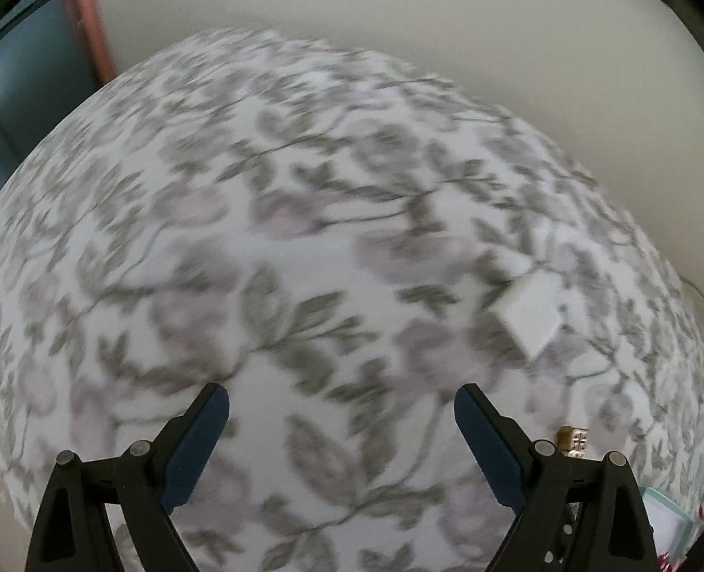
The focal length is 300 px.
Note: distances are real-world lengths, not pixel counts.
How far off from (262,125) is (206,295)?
0.569ft

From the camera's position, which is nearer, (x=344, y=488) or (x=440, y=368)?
(x=344, y=488)

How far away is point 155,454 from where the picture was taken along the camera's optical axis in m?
0.058

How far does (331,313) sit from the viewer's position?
17.0 centimetres

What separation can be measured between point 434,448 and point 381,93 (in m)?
0.334

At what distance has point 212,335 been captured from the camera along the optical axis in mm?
158

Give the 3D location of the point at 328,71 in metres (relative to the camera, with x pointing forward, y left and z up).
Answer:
(0.297, 0.026, 0.266)

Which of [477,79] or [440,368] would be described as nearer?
[440,368]

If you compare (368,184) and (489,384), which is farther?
(368,184)

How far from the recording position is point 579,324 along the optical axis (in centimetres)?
18.2

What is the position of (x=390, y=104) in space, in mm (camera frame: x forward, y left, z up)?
(271, -42, 193)

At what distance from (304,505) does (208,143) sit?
0.953 feet

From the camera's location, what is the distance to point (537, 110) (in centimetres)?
28.8

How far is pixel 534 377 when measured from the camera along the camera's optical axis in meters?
0.165

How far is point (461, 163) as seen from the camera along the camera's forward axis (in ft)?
0.785

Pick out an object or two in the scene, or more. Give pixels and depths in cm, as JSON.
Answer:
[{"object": "patterned lighter", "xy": [572, 440], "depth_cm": 14.5}, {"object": "floral cloth", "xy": [254, 242], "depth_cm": 18.8}, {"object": "white block", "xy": [532, 313], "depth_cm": 17.8}]

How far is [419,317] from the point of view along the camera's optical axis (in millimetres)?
174

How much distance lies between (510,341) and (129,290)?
0.854 ft
